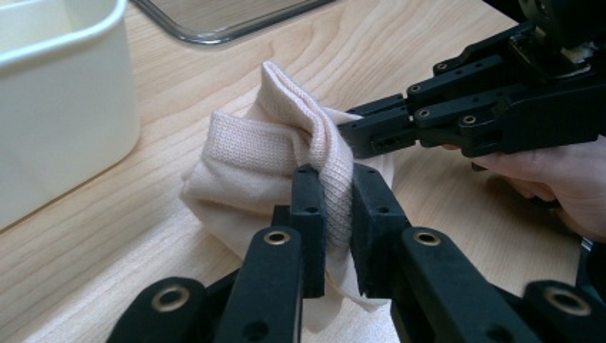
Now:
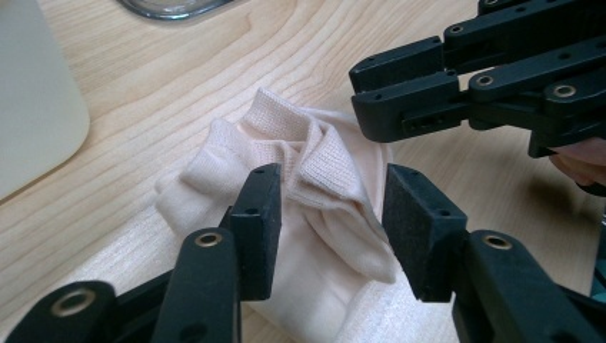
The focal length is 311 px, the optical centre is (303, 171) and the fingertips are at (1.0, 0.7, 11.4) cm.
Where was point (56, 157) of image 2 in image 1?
[112, 158]
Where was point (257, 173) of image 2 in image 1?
[301, 173]
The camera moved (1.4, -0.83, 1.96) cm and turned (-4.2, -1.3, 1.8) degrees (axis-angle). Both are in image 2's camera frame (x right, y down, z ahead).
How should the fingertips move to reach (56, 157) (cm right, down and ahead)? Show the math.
In image 1: (112, 158)
Lens distortion: small
Without the rotation = (112, 158) rotated by (4.2, 1.3, -1.8) degrees = (120, 141)
Parallax in x = 120 - 56 = 64 px
Pixels from centre = 120 - 303 = -183 px
Depth = (focal length * move right - pixels from centre * move ahead) / parallax = (311 * 1.4 - (-183) * 1.96) / 64 = (435.4 - (-358.68)) / 64 = 794.08 / 64 = 12.4 cm
Right of the camera ≈ -10.0 cm
Down from the camera ≈ -0.6 cm
From the fingertips = (right, down, depth) - fingertips = (-10.0, -0.6, 12.4) - (1.0, 0.7, 11.4) = (-11.0, -1.3, 1.0) cm
Would closing now pinch that exact spot? no
